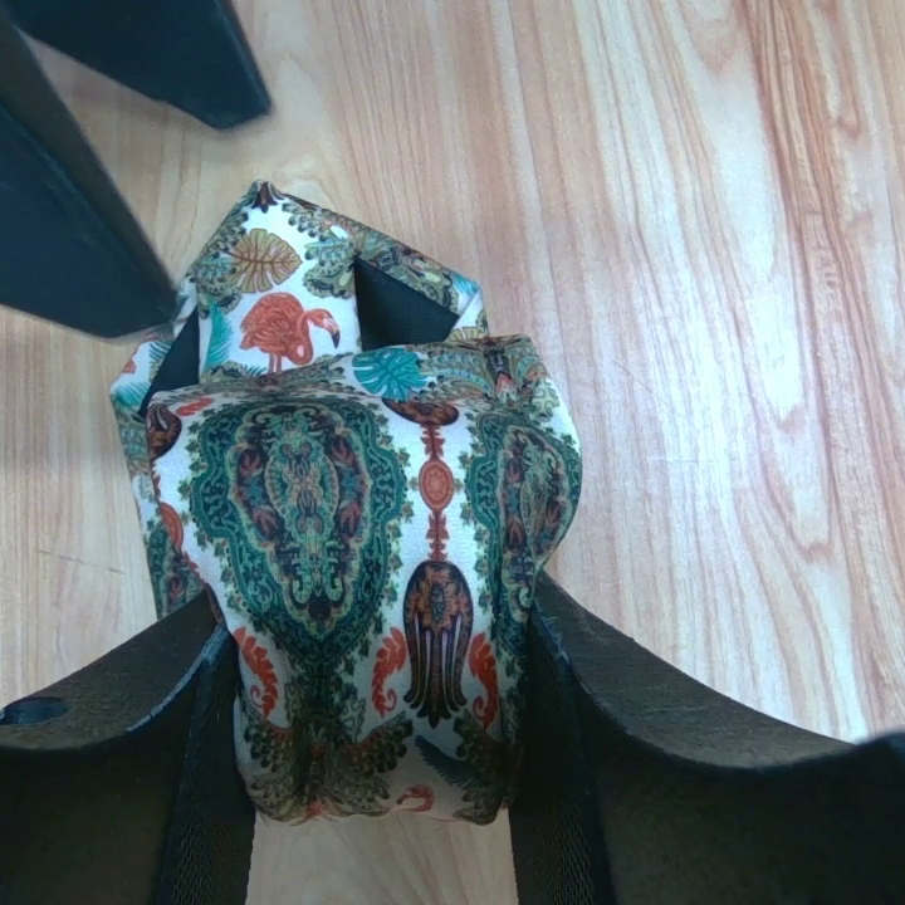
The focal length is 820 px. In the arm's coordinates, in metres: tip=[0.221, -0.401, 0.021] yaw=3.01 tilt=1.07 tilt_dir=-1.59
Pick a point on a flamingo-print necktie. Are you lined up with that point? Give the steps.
Flamingo-print necktie: pixel (346, 429)
Where the gripper would land if lowered vertically: (389, 564)
Offset right in the image ≈ 0.003 m
Offset up in the image ≈ 0.016 m
Image right, in the arm's axes = (cos(yaw), sin(yaw)) = (cos(3.01), sin(3.01)) = (-0.991, 0.131)
Image up, in the arm's axes = (-sin(yaw), cos(yaw)) = (-0.131, -0.991)
Move = offset right × image right + offset up × image up = 0.003 × (-0.991, 0.131) + 0.016 × (-0.131, -0.991) = (-0.005, -0.015) m
Goal = tip + move = (0.221, -0.401) + (-0.005, -0.015) = (0.216, -0.416) m
Distance to move = √((-0.005)² + (-0.015)²) = 0.016 m
Lined up (within 0.02 m)? 0.016 < 0.02, so yes
